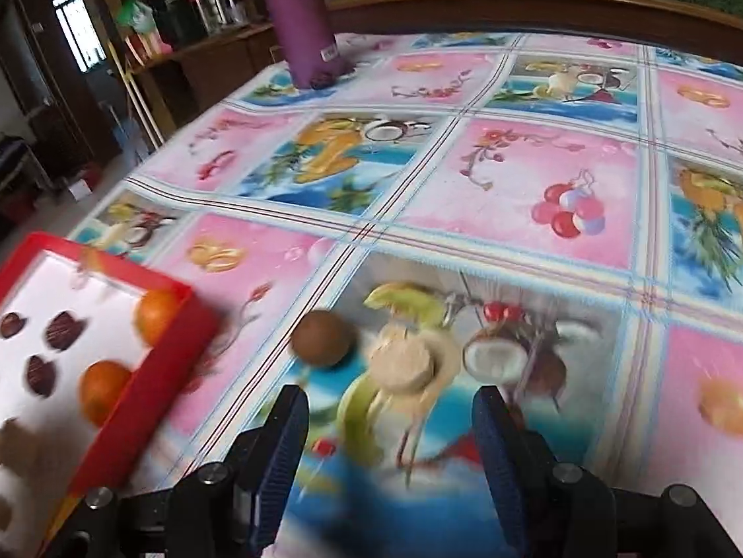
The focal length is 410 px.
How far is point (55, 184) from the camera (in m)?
2.683
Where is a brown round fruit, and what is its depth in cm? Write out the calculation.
Location: (320, 338)
Opposite edges: (297, 324), (350, 356)
Apparent size = √((350 - 297)² + (356 - 324)²) = 62 px
Real size ≈ 2.4 cm
Distance = focal length · real size / apparent size = 410 · 2.4 / 62 = 15.9 cm
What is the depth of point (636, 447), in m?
0.112
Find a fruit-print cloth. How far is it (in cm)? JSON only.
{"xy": [527, 173], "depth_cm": 22.0}
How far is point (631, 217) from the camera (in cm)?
18.1
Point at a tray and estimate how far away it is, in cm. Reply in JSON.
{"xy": [177, 345], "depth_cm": 16.3}
